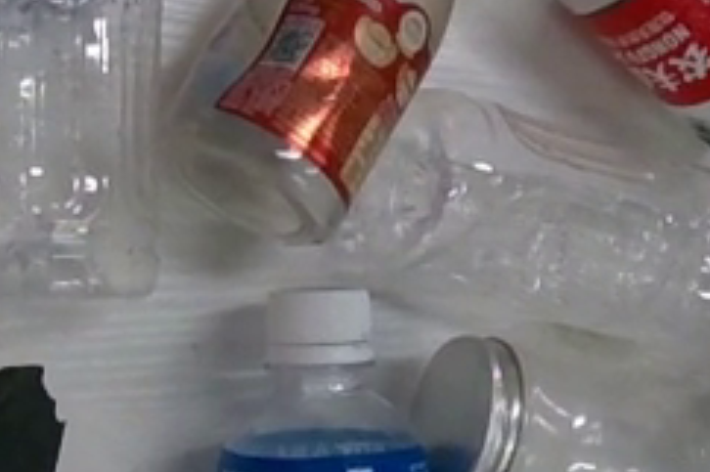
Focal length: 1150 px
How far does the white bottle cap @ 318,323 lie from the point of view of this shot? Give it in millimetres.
Approximately 329 millimetres.

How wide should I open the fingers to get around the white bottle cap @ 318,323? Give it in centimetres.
Looks like 2.9 centimetres.

